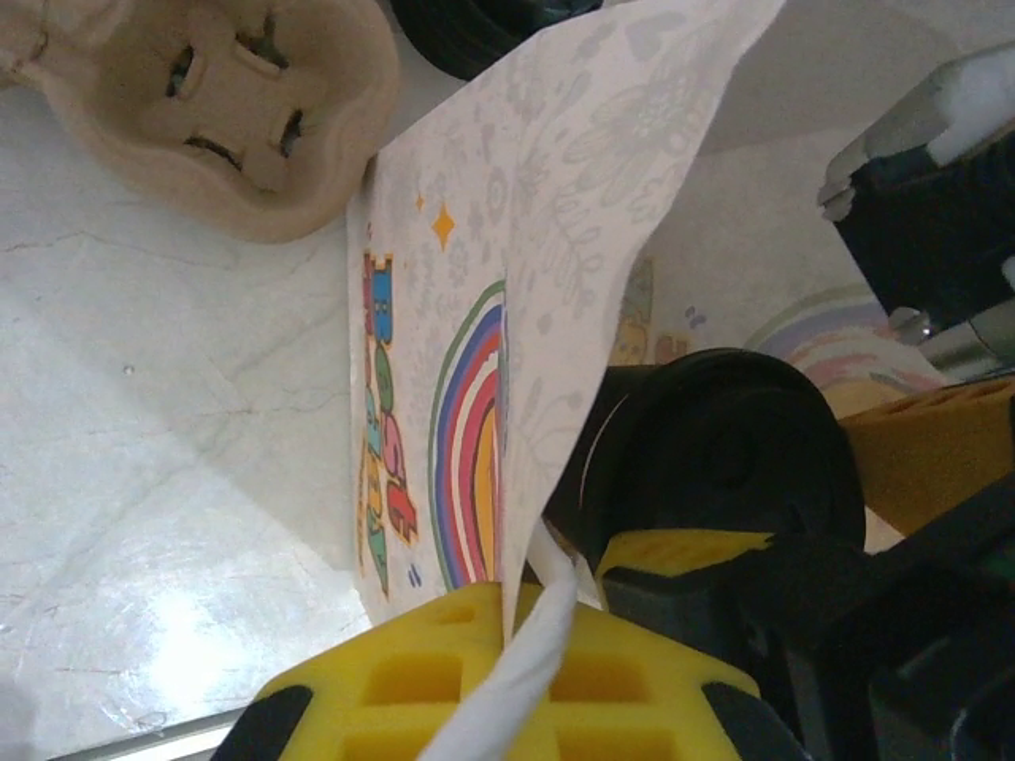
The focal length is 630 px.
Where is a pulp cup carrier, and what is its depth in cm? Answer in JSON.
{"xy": [222, 111], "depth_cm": 25.4}
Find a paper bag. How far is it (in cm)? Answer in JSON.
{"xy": [460, 363], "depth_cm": 13.7}
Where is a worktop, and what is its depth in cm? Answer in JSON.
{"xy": [157, 478], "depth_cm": 28.5}
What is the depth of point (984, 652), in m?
0.074
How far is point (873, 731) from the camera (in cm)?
8.4
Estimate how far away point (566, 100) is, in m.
0.087
